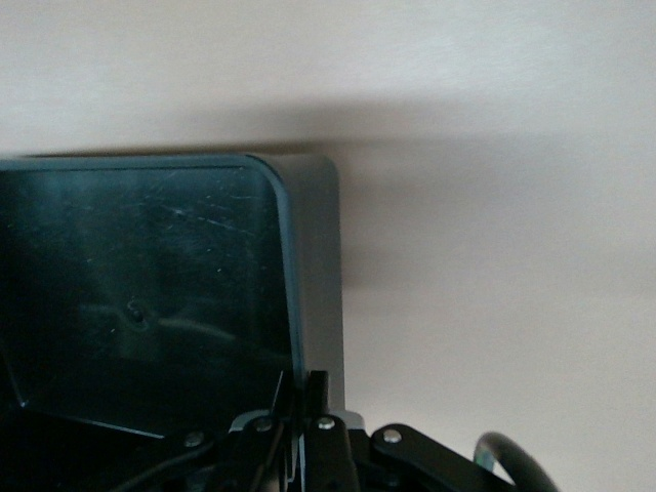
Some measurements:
Checking the spot at (444, 60) against the spot at (308, 402), the farther from the camera turns out to be the spot at (444, 60).
The camera is separated from the spot at (462, 142) by 260 mm.
The spot at (194, 164) is at a depth of 146 mm.
The distance between the lens and the spot at (79, 356) is 286 mm.
The camera is separated from the spot at (599, 350) by 295 mm.
The depth of the spot at (101, 453) is 269 mm.
